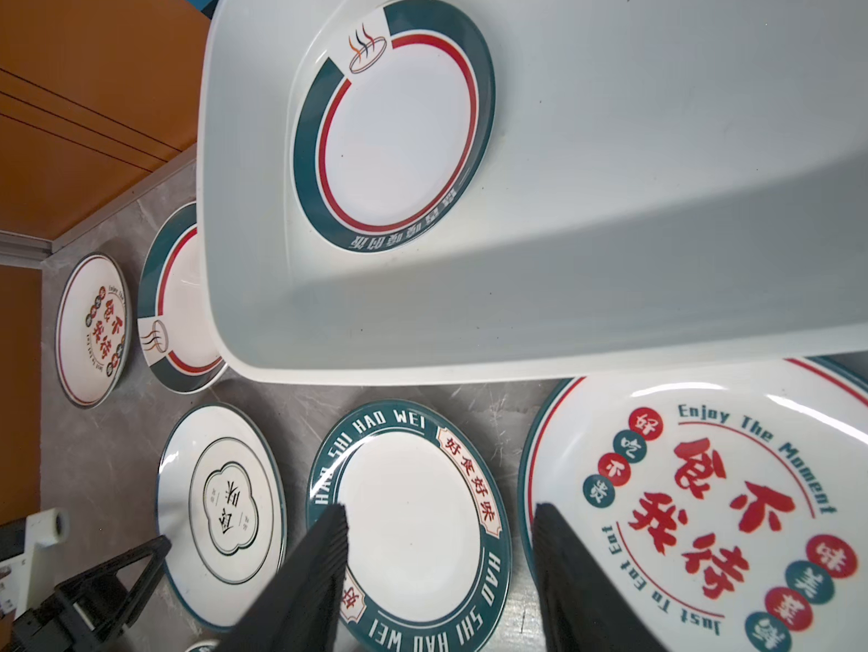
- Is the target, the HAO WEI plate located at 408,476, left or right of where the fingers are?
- left
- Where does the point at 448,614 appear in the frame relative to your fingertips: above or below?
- below
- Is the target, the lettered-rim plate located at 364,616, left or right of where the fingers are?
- left
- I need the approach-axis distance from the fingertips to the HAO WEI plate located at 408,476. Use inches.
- around 5.8 inches
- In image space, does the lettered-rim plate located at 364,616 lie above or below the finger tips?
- below
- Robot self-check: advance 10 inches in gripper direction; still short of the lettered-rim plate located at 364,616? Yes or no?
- no
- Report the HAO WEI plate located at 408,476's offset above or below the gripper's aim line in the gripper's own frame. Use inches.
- 6.1 inches down
